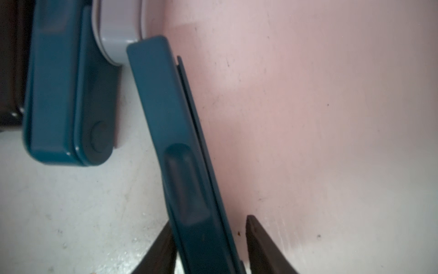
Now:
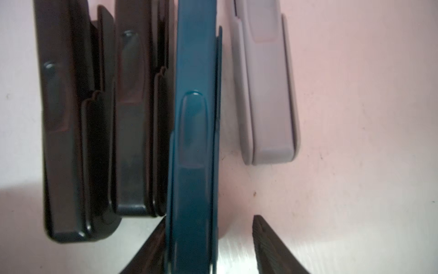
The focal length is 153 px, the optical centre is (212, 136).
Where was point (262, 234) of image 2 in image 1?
on the gripper
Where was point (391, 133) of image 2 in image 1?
[293, 40]
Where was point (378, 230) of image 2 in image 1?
[280, 130]
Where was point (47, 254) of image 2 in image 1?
out of view
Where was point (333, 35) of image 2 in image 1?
out of view
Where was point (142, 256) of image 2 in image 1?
on the gripper
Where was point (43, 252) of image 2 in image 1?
out of view
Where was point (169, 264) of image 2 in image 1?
on the gripper
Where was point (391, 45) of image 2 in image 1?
out of view
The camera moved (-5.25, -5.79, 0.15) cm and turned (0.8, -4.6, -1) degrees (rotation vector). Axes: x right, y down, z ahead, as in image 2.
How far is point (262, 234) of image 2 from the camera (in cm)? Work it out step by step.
Same point in image 1: it moves with the camera, so can't triangulate
Depth by eye: about 7.8 cm
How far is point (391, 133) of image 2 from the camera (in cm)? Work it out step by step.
Same point in image 1: (293, 40)
Lens distortion: small, but non-square pixels can throw off triangulation
Depth by eye: about 10.1 cm
